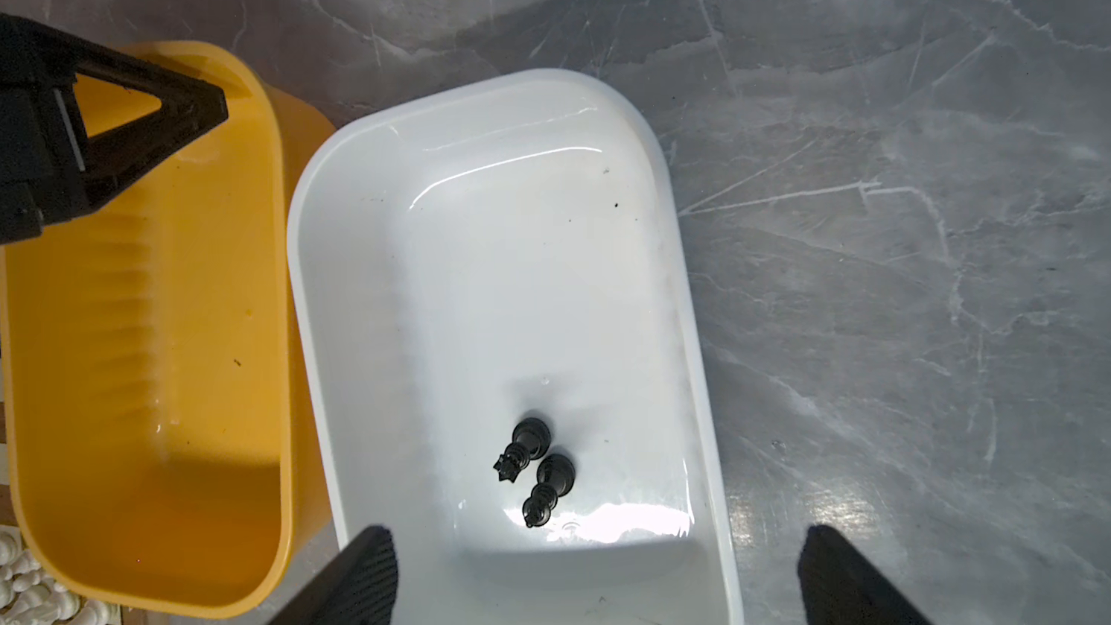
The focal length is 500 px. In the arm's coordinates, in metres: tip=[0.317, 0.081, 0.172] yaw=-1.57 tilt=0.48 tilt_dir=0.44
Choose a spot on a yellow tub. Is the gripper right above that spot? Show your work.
Yellow tub: at (153, 375)
Going straight down, the gripper lands at: (659, 361)
Gap right in the image ≈ -0.303 m
Gap up in the image ≈ -0.021 m
Image right, in the arm's axes = (cos(yaw), sin(yaw)) = (cos(-1.57), sin(-1.57)) = (0.001, -1.000)
Image up, in the arm's axes = (-sin(yaw), cos(yaw)) = (1.000, 0.001)
Move = gap right × image right + gap up × image up = -0.303 × (0.001, -1.000) + (-0.021) × (1.000, 0.001) = (-0.021, 0.303) m
Target = tip + move = (0.317, 0.081) + (-0.021, 0.303) = (0.296, 0.384) m
Length of the move = √((-0.021)² + 0.303²) = 0.304 m
Lined up (within 0.02 m)? 0.304 ≥ 0.02, so no
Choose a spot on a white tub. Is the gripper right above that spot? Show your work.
White tub: at (517, 265)
Going straight down, the gripper lands at: (659, 361)
Gap right in the image ≈ -0.073 m
Gap up in the image ≈ 0.043 m
Image right, in the arm's axes = (cos(yaw), sin(yaw)) = (cos(-1.57), sin(-1.57)) = (0.001, -1.000)
Image up, in the arm's axes = (-sin(yaw), cos(yaw)) = (1.000, 0.001)
Move = gap right × image right + gap up × image up = -0.073 × (0.001, -1.000) + 0.043 × (1.000, 0.001) = (0.043, 0.073) m
Target = tip + move = (0.317, 0.081) + (0.043, 0.073) = (0.360, 0.154) m
Length of the move = √(0.043² + 0.073²) = 0.085 m
Lined up (within 0.02 m)? 0.085 ≥ 0.02, so no
